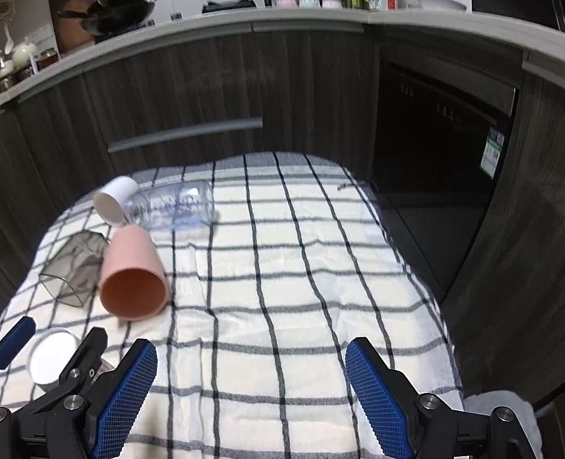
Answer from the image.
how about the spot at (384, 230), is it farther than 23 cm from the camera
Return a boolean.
True

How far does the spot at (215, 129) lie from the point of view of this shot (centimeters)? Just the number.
98.6

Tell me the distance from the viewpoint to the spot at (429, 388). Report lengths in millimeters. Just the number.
211

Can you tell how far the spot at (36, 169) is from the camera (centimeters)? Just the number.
92.4

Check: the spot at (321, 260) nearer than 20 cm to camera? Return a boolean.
False

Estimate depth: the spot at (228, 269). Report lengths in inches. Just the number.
13.8

